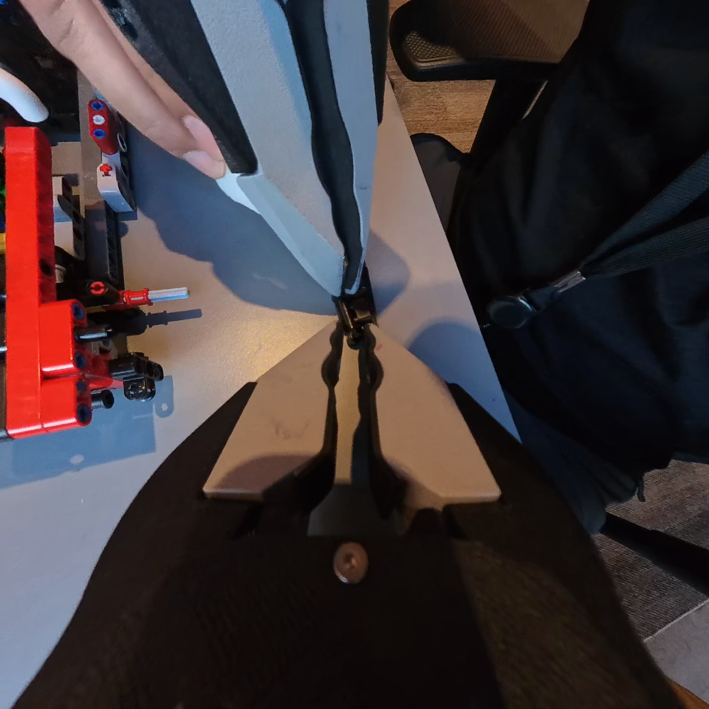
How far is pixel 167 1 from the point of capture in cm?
6.2

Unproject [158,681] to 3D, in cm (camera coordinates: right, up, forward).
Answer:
(-2.5, -4.2, 3.9)

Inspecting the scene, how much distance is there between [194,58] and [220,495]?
0.10m

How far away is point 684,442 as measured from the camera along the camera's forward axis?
208 millimetres

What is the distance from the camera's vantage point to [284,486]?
0.07 m

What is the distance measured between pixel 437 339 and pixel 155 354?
14.0cm

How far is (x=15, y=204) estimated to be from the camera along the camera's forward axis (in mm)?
93

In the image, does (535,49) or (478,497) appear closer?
(478,497)

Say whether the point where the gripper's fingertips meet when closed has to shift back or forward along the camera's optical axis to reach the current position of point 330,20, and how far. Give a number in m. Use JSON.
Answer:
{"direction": "back", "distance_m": 0.065}

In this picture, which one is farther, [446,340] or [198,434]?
[446,340]

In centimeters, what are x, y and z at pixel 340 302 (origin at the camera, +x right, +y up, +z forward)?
(-0.7, 2.6, 14.9)

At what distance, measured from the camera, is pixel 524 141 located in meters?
0.22

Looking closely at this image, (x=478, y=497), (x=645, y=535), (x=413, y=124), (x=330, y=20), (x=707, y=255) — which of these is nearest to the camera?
(x=478, y=497)

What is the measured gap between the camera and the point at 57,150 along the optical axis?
150 mm

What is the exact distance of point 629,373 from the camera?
19.1 cm

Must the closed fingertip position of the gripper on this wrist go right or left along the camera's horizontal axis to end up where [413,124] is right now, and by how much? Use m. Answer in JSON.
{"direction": "right", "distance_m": 0.222}

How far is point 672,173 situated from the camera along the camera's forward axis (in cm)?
15.1

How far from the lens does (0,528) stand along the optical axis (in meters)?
0.11

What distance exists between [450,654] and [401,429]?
0.04 metres

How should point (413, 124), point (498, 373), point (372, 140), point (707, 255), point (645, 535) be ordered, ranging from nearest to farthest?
point (372, 140), point (707, 255), point (498, 373), point (645, 535), point (413, 124)

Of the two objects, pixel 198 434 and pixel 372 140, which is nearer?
pixel 198 434

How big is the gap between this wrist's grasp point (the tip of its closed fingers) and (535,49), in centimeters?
33.2

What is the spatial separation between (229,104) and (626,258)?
0.689 ft

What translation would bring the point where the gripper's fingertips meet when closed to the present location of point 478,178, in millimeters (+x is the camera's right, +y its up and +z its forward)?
(114, 147, 122)

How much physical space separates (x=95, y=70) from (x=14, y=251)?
0.190 ft

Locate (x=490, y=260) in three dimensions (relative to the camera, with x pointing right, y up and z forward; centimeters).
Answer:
(10.9, 7.6, 24.0)

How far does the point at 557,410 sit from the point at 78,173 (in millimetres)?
347
